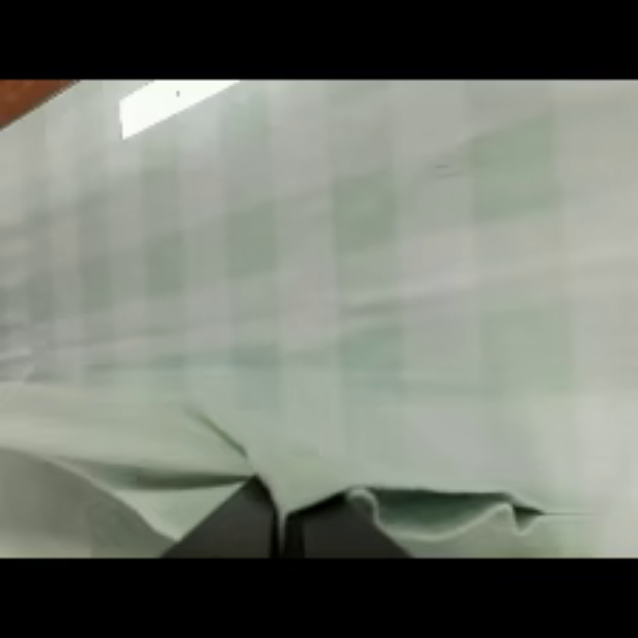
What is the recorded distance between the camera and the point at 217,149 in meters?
0.42

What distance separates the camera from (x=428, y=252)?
32.7 cm

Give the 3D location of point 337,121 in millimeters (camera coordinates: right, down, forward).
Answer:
(34, -130, 364)

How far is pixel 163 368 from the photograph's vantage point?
1.492 feet

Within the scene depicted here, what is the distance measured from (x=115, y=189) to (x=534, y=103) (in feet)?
1.01

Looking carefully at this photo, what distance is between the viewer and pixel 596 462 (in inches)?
10.93

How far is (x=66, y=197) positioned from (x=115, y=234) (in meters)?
0.07

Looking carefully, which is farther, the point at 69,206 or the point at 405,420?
the point at 69,206

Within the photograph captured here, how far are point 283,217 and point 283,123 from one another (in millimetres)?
56

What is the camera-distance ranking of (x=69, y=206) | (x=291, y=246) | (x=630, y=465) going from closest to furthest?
(x=630, y=465) → (x=291, y=246) → (x=69, y=206)

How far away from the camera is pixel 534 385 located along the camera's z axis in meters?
0.29

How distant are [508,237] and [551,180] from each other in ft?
0.10

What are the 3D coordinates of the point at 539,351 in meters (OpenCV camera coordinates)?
(0.117, -0.001, 0.292)

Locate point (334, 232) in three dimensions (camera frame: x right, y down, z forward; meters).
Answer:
(0.032, -0.068, 0.364)

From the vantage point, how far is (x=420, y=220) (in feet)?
1.08

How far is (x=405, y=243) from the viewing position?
0.34 metres

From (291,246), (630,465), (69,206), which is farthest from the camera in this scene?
(69,206)

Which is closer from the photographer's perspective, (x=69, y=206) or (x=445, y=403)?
(x=445, y=403)

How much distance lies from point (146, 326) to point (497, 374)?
25.5 cm

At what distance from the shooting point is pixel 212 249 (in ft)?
1.40

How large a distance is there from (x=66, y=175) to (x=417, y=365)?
1.141 feet

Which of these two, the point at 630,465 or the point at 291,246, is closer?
the point at 630,465

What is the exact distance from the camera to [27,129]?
1.858 feet
